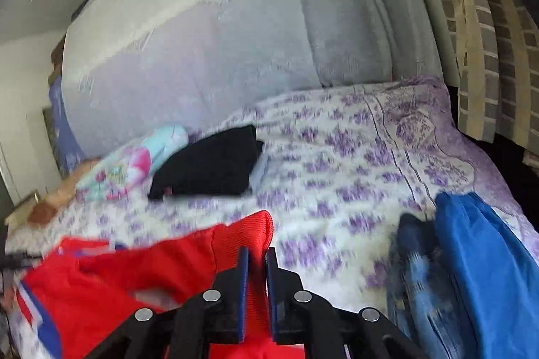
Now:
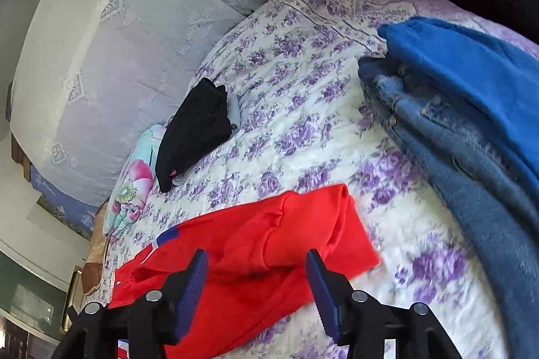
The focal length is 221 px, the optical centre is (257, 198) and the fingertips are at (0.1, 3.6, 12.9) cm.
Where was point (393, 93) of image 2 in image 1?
[418, 281]
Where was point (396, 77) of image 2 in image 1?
[427, 258]
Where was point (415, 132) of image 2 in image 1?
[412, 327]
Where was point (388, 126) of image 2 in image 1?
[393, 304]
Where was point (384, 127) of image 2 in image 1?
[388, 299]
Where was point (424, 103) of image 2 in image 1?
[436, 305]
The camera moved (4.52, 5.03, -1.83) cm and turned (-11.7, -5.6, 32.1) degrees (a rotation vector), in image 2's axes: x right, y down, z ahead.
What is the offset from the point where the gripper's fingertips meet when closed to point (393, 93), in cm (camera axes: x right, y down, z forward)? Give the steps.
Match in image 1: (418, 281)
Lens distortion: too large to triangulate
Depth ≈ 15.6 cm
Right of the camera ≈ 12.4 cm
Down from the camera ≈ -9.5 cm
Offset = (right, down, depth) − fingertips = (12.4, -9.5, 15.6) − (0.1, 3.6, 12.9) = (12.3, -13.1, 2.7) cm
Between the fingers? no
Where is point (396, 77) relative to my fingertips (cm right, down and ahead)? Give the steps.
Match in image 1: (427, 258)
Lens distortion: too large to triangulate
Depth ≈ 17.2 cm
Right of the camera ≈ 14.7 cm
Down from the camera ≈ -12.7 cm
Offset = (right, down, depth) − fingertips = (14.7, -12.7, 17.2) − (0.1, 3.6, 12.9) = (14.6, -16.3, 4.3) cm
Between the fingers? no
